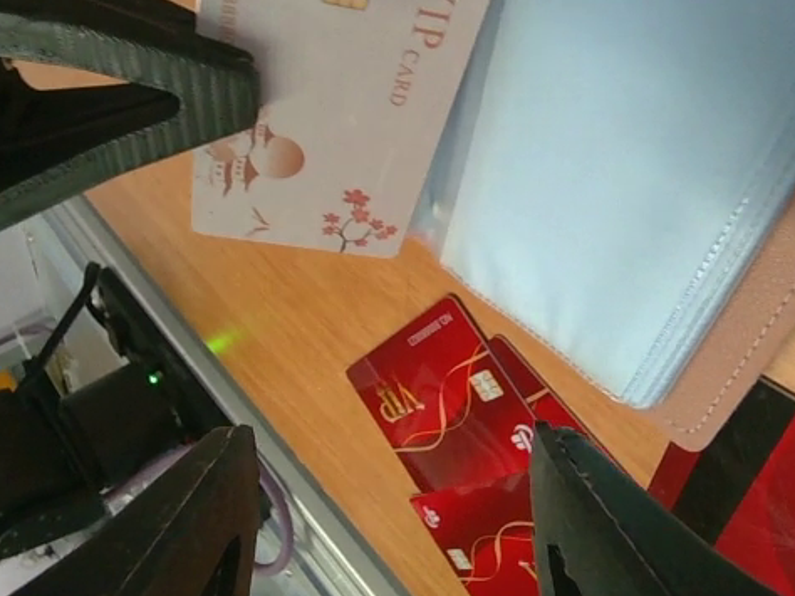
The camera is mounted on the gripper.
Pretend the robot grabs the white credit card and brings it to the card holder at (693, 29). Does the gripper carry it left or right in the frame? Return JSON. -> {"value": "right"}
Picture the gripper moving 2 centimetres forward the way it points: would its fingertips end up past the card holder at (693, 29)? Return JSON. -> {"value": false}
